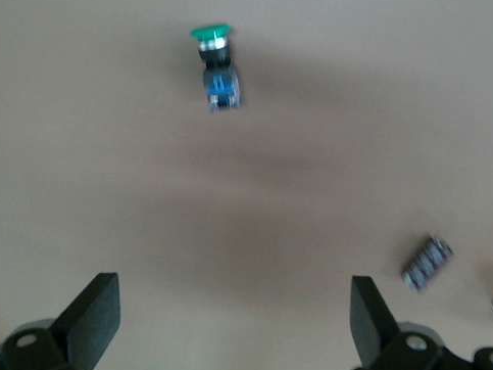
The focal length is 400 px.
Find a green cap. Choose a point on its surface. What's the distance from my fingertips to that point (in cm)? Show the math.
Where the fingertips would meet: at (238, 285), depth ≈ 16.4 cm
Green cap: at (208, 33), depth ≈ 36.4 cm
Ahead = object depth − fingertip depth = 36.4 − 16.4 = 20.0 cm
Right of the fingertips ≈ -4.1 cm
Down from the fingertips ≈ -15.9 cm
Distance = √(ahead² + right² + down²) = √(20.0² + (-4.1)² + (-15.9)²) = 25.9 cm
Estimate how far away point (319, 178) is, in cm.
44.2
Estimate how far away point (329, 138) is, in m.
0.427
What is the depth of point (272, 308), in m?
0.503
